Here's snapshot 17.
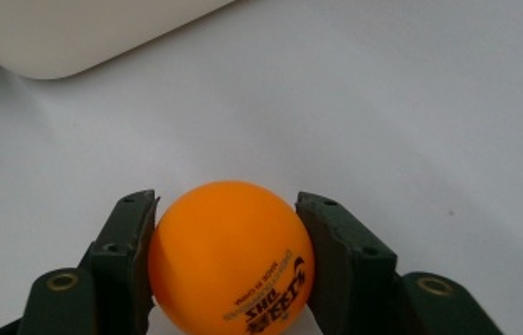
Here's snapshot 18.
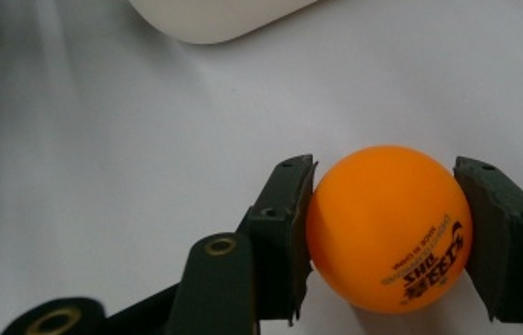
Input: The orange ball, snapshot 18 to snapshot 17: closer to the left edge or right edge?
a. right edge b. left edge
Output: b
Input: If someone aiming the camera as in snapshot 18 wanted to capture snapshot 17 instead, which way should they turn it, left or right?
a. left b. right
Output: b
